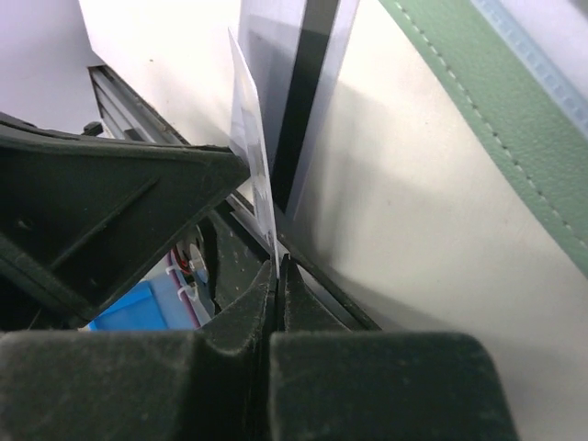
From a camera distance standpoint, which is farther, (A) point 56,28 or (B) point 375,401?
(A) point 56,28

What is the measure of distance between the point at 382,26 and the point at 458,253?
0.173ft

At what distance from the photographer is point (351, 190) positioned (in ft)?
0.343

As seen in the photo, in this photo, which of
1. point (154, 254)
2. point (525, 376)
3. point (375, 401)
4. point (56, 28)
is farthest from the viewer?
point (56, 28)

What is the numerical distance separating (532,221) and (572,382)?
0.105 feet

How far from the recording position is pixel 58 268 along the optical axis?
12.4cm

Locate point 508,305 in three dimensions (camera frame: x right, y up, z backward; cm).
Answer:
(4.4, -1.7, -7.4)

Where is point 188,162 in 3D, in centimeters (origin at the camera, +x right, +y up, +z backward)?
(-4.2, 2.4, -14.1)

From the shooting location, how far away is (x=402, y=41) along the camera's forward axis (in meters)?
0.075

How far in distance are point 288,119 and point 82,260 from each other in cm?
9.1

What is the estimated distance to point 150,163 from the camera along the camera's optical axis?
13.5 cm

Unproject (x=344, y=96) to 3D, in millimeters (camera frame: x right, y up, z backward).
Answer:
(13, 33, -95)

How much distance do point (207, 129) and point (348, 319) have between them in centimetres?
12.0

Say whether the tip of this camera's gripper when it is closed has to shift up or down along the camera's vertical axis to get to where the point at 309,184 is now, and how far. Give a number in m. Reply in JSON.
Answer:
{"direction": "up", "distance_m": 0.033}

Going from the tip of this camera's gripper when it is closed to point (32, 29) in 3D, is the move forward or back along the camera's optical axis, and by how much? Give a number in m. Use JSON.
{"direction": "forward", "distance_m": 0.279}

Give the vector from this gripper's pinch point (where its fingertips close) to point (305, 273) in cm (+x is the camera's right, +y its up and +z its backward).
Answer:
(1.0, 0.0, 0.7)

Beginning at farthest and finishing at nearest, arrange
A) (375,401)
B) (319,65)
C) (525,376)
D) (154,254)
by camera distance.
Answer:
(154,254) > (319,65) > (525,376) > (375,401)

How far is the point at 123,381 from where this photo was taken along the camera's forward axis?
0.031 metres

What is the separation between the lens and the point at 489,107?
0.199ft

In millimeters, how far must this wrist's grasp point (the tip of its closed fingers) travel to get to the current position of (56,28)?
486

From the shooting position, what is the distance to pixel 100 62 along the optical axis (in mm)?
482

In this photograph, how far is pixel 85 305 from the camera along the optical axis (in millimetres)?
128

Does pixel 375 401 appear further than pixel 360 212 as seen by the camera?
No

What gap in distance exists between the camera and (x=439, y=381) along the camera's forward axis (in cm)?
3.1

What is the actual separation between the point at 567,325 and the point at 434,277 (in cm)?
2.9

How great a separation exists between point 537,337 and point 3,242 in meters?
0.148
